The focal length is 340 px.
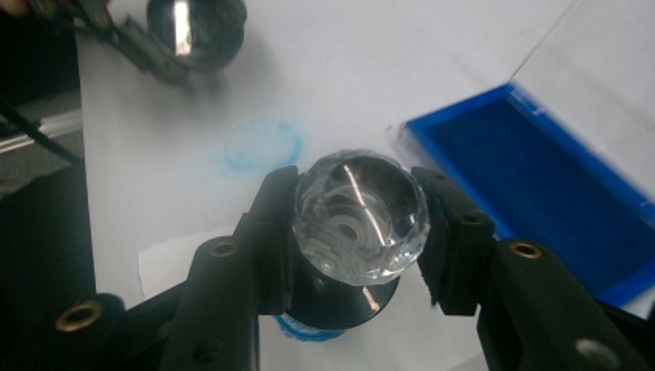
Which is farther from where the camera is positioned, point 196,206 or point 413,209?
point 196,206

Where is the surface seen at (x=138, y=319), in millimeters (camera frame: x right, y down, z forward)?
(-36, 25, 64)

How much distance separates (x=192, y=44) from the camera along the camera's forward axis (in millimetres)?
188

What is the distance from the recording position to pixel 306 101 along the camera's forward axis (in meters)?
0.23

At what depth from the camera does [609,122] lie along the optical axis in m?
0.22

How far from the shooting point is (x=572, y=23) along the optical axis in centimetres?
28.5

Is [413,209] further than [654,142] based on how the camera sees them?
No

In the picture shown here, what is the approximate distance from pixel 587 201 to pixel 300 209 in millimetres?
167

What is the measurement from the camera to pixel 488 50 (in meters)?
0.27

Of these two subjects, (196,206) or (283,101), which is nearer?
(196,206)

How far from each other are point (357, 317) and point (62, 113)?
1.43 metres

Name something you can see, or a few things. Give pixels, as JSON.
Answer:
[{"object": "clear-knobbed round stamp", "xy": [363, 211]}]

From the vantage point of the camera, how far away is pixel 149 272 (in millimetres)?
169

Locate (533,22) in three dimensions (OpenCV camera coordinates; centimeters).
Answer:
(17.9, -14.1, 28.6)

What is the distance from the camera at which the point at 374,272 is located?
80mm

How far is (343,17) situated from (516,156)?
0.19 m

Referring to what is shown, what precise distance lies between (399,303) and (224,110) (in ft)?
0.55

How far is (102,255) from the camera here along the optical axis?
0.17m
